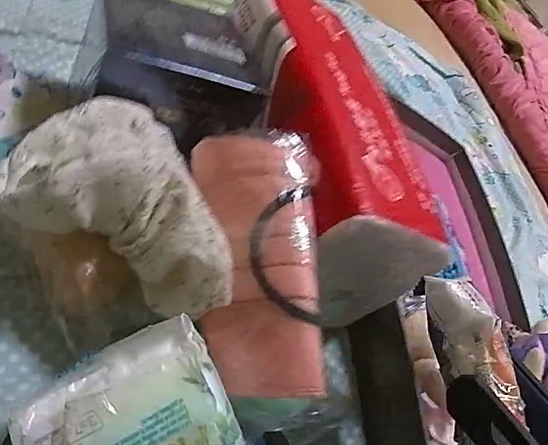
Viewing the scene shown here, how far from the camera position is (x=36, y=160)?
119mm

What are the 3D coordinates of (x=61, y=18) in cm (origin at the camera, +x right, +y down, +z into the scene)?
(-12.4, -13.8, 25.9)

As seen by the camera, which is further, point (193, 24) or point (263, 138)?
point (193, 24)

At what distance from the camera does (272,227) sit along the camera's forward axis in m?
0.158

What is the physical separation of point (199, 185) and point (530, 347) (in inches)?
10.45

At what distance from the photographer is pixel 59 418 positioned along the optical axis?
8.9 cm

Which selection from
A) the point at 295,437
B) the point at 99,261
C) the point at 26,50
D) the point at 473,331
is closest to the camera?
the point at 99,261

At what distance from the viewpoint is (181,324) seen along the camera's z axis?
116 millimetres

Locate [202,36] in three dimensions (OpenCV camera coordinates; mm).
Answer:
(-29, -90, 211)

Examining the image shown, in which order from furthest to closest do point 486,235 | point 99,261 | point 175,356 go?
1. point 486,235
2. point 99,261
3. point 175,356

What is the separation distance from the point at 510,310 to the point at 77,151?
40.4cm

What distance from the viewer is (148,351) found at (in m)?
0.107

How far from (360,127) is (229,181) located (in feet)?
0.225

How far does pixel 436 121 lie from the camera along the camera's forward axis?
1.832ft

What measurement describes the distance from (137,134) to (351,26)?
49.7cm

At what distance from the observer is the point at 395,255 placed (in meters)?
0.187

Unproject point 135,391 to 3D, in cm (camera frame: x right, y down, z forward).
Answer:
(-3.1, 3.9, 9.9)

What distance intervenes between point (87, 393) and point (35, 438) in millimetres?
16

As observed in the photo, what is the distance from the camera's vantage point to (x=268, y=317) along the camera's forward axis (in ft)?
0.495

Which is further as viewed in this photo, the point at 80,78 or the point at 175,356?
the point at 80,78

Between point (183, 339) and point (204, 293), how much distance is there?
0.034 meters

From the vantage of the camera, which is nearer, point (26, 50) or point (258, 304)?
point (258, 304)

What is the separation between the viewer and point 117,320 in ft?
0.490
